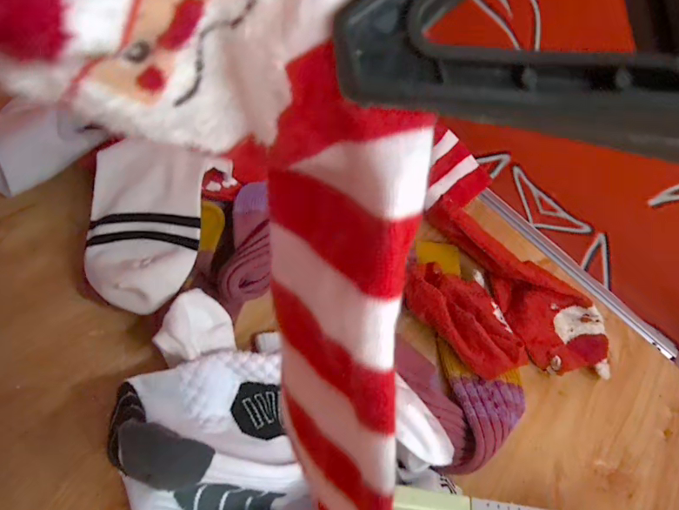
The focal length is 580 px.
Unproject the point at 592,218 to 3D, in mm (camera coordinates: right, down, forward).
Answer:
(280, -37, 615)

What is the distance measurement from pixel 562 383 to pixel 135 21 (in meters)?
0.449

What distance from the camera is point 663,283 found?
1.941 feet

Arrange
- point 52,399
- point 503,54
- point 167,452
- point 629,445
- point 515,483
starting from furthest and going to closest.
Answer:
point 629,445, point 515,483, point 52,399, point 167,452, point 503,54

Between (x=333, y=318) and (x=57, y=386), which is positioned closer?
(x=333, y=318)

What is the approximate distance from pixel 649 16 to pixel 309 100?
0.233 feet

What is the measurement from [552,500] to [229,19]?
0.397 metres

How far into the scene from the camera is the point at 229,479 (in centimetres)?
31.5

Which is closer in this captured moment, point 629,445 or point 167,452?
point 167,452

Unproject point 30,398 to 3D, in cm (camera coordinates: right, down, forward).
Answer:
(-17.6, 7.9, 36.1)

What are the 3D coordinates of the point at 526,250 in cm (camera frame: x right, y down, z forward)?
(18.9, -0.4, 56.4)

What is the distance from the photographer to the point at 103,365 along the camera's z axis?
1.258 ft

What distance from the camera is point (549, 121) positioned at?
0.105 m

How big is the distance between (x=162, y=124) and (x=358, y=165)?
4.4 centimetres

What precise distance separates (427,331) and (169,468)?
0.233m

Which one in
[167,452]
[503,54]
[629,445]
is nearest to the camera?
[503,54]

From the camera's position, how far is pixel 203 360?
0.358 m

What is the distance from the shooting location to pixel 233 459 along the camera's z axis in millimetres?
315

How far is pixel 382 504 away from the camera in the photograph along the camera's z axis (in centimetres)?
14.3

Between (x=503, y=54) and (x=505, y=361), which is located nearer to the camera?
(x=503, y=54)

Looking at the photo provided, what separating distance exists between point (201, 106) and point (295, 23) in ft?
0.100

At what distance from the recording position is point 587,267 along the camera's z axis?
642 millimetres

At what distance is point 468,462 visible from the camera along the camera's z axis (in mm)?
388
